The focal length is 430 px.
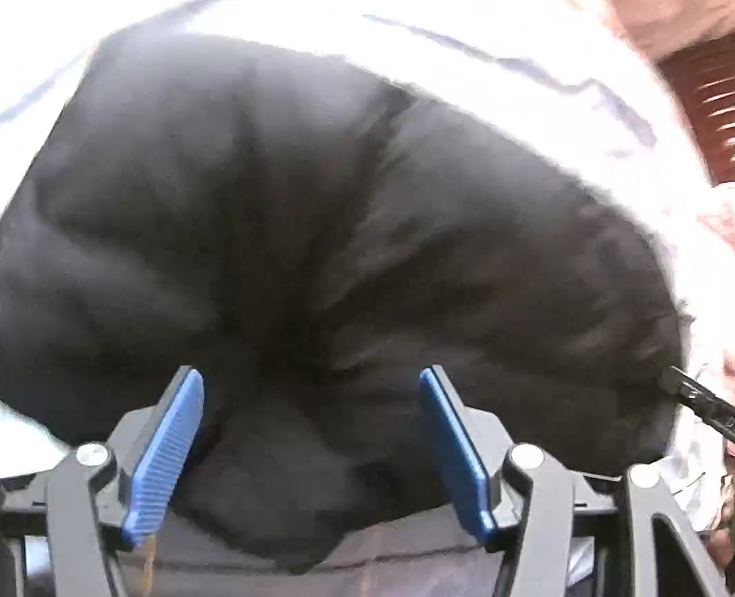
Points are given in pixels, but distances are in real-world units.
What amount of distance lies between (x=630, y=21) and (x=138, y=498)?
1.983m

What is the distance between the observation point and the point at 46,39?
22.9cm

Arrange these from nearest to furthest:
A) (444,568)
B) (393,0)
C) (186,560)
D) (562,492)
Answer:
(562,492) < (186,560) < (444,568) < (393,0)

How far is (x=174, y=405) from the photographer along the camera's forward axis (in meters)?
0.089

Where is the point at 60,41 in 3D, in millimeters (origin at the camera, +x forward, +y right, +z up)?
(235, -251, 215)

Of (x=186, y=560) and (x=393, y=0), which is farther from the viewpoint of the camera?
(x=393, y=0)

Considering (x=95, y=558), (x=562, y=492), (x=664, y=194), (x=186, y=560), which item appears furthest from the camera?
(x=664, y=194)

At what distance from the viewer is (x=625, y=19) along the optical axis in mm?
1208

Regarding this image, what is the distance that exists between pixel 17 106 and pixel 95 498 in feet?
1.029

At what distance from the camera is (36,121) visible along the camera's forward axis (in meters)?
0.215

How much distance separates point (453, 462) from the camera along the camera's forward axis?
0.287 feet

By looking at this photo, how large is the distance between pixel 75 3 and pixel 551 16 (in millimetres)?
990

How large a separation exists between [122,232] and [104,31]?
275mm

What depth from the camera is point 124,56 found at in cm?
13.7

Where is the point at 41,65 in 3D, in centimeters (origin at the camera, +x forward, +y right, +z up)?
(22.4, -25.5, 18.5)

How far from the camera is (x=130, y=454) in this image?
2.76 inches

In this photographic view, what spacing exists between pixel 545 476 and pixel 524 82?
0.660 metres

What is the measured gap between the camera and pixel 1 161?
0.645ft

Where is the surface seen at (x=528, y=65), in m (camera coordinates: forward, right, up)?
(0.604, 0.287, 0.383)

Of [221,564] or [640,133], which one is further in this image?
[640,133]

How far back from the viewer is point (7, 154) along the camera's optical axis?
0.200 metres

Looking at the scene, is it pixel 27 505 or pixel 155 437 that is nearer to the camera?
pixel 27 505

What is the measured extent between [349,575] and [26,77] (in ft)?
1.466
